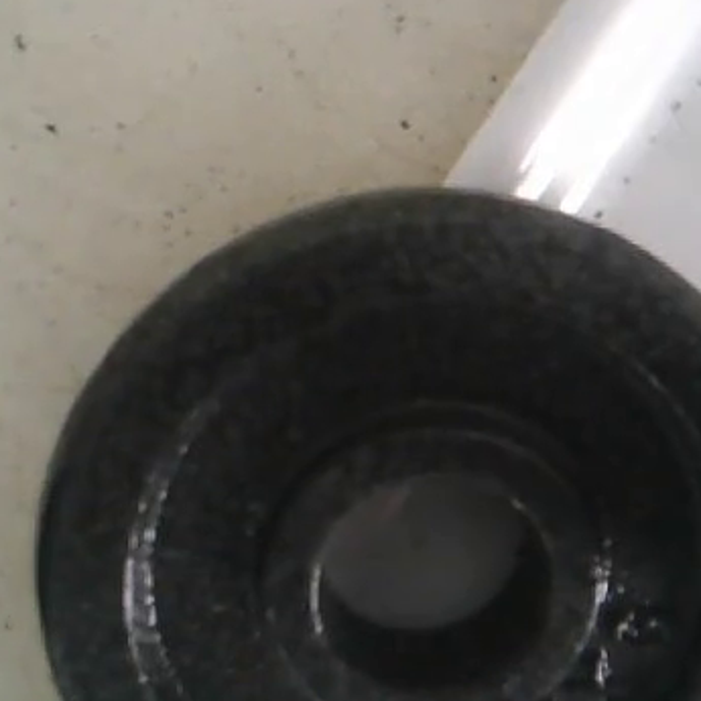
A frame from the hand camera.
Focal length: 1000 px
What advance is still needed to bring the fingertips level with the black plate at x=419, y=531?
10 mm

